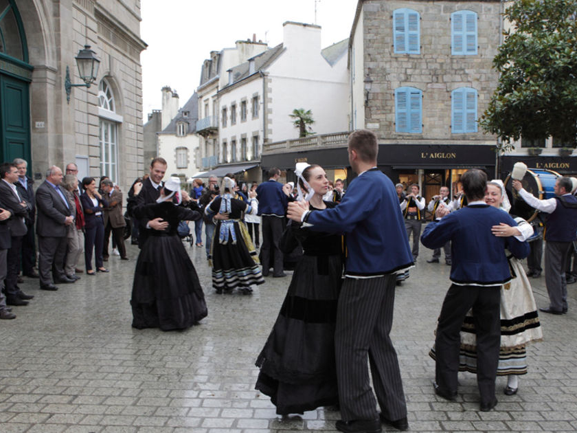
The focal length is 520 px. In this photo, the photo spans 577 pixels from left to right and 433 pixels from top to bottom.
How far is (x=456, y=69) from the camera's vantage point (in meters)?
24.3

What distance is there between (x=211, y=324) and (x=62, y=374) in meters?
2.03

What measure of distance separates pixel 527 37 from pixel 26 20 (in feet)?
38.6

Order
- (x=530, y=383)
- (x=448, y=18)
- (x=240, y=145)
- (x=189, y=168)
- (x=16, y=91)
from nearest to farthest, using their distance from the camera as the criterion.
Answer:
(x=530, y=383) → (x=16, y=91) → (x=448, y=18) → (x=240, y=145) → (x=189, y=168)

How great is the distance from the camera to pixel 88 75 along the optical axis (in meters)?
11.1

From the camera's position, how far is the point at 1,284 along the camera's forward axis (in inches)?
271

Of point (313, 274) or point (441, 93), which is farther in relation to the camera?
point (441, 93)

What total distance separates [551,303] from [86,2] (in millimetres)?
11553

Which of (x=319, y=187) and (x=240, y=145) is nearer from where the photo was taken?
(x=319, y=187)

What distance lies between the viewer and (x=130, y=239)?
56.8ft

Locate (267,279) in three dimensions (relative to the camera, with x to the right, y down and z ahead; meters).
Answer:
(-0.39, 1.19, 9.89)

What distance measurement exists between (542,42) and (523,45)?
0.51 m

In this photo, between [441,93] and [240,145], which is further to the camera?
[240,145]

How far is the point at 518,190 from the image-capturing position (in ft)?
22.1

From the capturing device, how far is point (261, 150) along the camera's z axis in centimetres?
3642

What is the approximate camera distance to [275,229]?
9.94 meters

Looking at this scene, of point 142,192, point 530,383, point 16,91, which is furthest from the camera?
point 16,91

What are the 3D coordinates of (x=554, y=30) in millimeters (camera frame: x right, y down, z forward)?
(7131, -4984, 13487)

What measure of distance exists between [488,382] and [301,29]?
113 ft

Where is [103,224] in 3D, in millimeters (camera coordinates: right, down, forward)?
(-3869, 166, 11261)

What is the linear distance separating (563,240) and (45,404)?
21.7ft

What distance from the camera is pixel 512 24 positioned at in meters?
23.3

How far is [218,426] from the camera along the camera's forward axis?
12.2 feet
